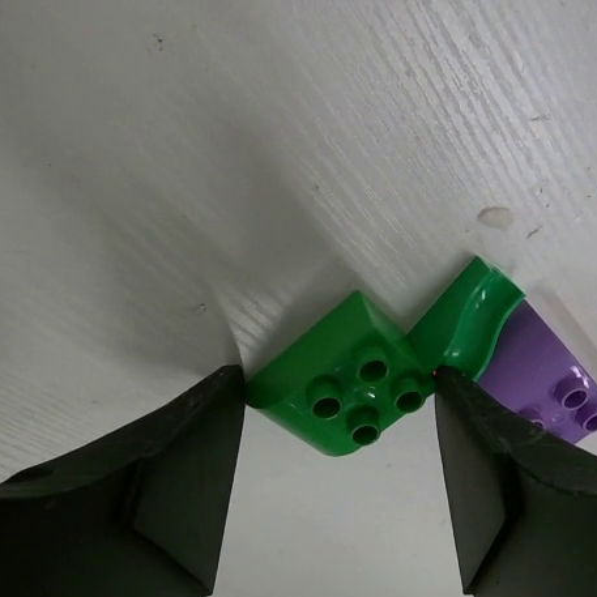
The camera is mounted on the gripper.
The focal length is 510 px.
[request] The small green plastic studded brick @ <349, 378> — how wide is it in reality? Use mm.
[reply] 41 mm
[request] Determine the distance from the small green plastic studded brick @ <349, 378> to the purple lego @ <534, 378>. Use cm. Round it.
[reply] 6 cm
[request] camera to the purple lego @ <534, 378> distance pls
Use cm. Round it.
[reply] 15 cm
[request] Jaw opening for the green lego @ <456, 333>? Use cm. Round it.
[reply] 2 cm
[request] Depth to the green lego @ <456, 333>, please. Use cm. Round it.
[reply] 14 cm
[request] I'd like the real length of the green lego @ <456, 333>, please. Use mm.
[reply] 34 mm
